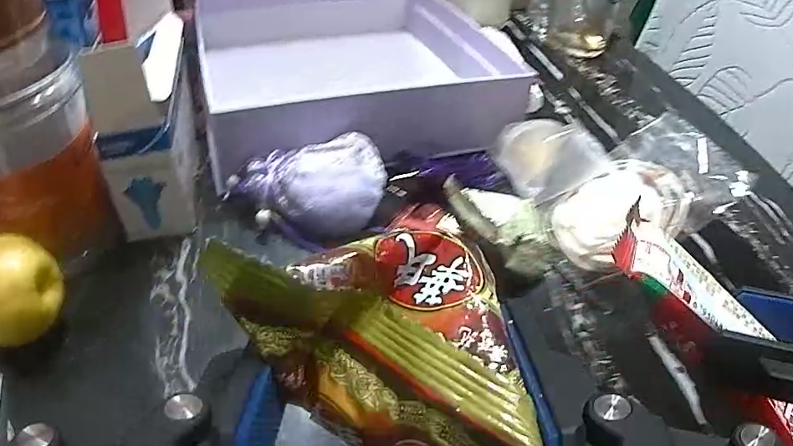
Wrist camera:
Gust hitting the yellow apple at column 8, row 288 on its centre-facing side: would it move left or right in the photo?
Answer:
Left.
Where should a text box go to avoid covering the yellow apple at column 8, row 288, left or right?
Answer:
Right.
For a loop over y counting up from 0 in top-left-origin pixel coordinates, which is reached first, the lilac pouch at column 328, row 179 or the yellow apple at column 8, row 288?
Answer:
The lilac pouch.
